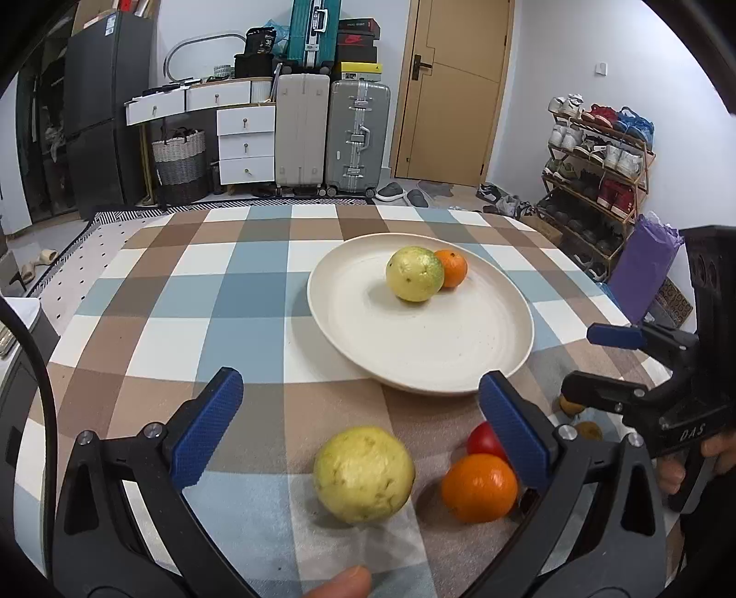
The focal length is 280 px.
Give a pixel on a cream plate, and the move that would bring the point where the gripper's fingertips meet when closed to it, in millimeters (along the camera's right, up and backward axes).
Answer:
(414,350), offset (42, -13, -79)

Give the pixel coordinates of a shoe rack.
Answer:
[598, 170]

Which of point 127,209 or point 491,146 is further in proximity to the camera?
point 491,146

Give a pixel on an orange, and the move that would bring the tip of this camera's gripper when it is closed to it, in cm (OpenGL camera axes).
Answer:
(452, 268), offset (8.6, 5.3, -12.5)

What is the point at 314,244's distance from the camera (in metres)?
0.33

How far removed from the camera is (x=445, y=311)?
0.25 metres

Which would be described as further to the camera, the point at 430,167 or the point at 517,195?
the point at 430,167

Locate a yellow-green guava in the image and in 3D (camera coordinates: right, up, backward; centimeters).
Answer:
(414,274), at (4.3, 1.1, -22.2)

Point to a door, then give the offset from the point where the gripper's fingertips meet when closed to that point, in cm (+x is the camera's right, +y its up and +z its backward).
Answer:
(453, 88), offset (74.0, 161.2, -160.9)

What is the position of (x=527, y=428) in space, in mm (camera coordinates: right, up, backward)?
(52, -44, -68)

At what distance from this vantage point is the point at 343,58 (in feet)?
4.16

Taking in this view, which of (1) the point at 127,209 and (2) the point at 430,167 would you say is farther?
(2) the point at 430,167

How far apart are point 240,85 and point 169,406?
1663mm

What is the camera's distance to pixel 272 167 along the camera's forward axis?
1.52 metres

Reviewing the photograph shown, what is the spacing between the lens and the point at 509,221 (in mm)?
482

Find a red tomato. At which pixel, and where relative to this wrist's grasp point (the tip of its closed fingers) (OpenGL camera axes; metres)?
[485, 439], offset (0.071, -0.051, 0.000)

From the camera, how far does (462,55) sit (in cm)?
155.6

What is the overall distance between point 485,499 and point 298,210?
1.300 feet

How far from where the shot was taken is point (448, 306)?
0.26 meters

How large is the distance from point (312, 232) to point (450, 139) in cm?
220.1

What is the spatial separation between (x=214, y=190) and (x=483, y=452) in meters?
1.94

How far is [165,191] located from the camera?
140.5 cm

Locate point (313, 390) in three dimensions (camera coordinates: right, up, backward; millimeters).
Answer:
(-31, -68, -177)
